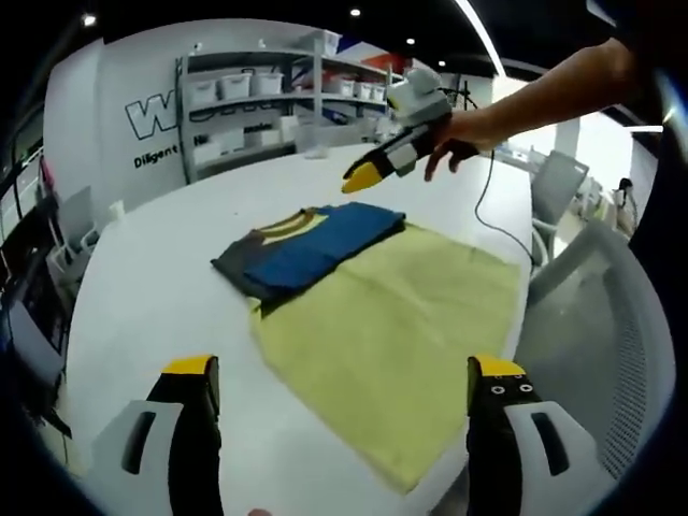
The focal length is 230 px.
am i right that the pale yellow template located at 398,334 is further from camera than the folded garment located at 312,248 No.
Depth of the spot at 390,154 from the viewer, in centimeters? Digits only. 23.4
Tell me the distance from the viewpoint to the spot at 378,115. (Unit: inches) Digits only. 142.5
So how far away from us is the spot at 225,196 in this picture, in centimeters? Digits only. 61.9
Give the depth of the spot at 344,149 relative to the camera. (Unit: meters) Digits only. 1.280
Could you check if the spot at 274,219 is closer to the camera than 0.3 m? No.
